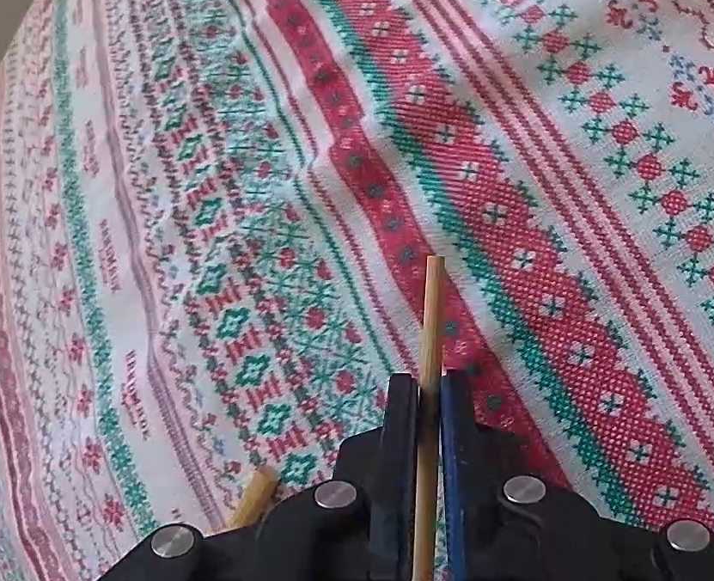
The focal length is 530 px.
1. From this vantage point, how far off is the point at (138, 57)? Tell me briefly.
24.9 cm from the camera.
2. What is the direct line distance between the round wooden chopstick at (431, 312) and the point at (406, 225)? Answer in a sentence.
The distance is about 3.0 cm.
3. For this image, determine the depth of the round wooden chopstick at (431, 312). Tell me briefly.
Approximately 13.4 cm.
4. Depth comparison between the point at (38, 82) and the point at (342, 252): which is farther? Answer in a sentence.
The point at (38, 82), it's more distant.
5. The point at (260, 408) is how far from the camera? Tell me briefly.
Close to 17.4 cm.
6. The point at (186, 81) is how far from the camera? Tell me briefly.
22.2 cm or so.
